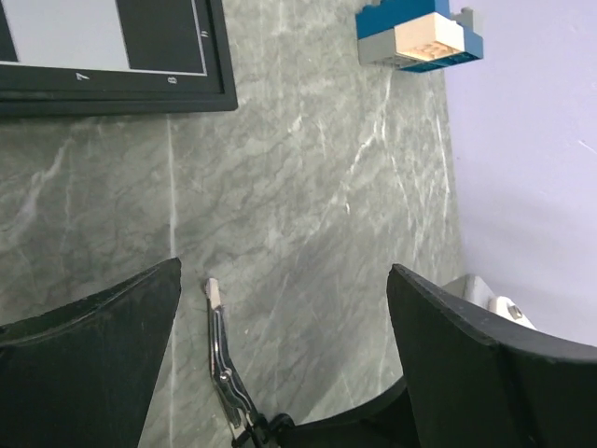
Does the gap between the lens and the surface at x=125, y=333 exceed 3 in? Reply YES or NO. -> YES
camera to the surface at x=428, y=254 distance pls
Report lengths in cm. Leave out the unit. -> 43.0
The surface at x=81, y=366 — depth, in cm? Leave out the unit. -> 8.1
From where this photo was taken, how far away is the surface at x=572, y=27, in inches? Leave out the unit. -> 15.1
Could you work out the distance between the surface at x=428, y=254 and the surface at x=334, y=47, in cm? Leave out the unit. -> 26.2
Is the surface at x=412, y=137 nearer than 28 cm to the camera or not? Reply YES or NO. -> NO
